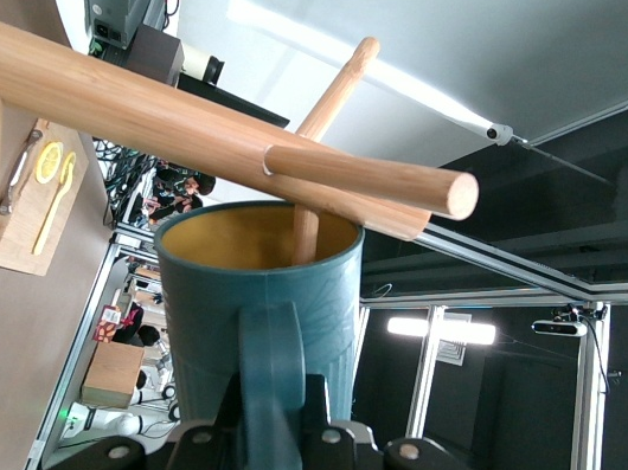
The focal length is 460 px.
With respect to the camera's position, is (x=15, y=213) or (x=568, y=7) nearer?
(x=15, y=213)

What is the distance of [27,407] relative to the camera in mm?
1298

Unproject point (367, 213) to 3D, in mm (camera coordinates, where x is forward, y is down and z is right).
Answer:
(170, -8, 20)

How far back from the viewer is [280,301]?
0.474 feet

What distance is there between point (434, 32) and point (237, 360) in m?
3.264

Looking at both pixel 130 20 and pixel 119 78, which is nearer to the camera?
pixel 119 78

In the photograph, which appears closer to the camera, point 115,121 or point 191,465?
point 191,465

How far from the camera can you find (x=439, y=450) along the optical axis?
0.112m

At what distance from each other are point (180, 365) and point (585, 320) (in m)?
1.077

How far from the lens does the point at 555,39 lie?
9.423ft

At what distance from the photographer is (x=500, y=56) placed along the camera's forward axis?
10.126 ft

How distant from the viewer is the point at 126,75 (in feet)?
0.479

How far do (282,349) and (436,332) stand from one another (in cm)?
170.3

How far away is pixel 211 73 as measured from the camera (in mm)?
1138

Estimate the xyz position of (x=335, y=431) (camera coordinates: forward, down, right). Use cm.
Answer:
(12.0, 5.1, 0.6)

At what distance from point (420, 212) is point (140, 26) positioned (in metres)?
0.728

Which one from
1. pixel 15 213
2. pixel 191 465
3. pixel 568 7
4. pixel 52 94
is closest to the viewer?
pixel 191 465

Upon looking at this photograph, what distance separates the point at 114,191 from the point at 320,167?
152.3 cm

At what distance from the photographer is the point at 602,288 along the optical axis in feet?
3.422

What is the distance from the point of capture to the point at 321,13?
9.931ft

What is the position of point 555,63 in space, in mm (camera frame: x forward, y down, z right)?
(3056, -1150, 1613)

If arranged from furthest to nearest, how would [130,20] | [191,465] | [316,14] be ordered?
[316,14] → [130,20] → [191,465]

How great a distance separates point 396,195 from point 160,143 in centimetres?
8.1
